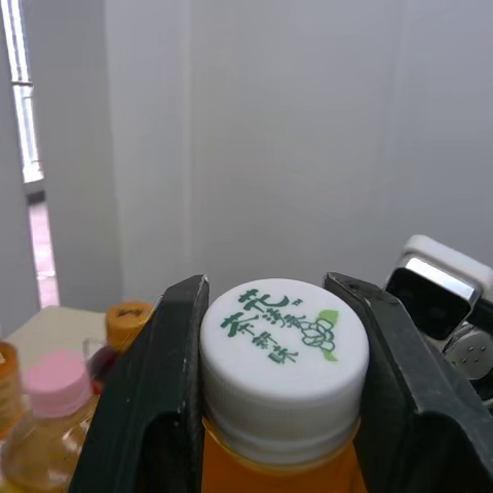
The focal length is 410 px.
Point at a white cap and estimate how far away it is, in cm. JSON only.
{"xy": [286, 348], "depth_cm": 7.1}
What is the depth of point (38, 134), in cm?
89.5
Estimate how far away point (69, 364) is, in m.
0.208
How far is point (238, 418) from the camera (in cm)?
6.9
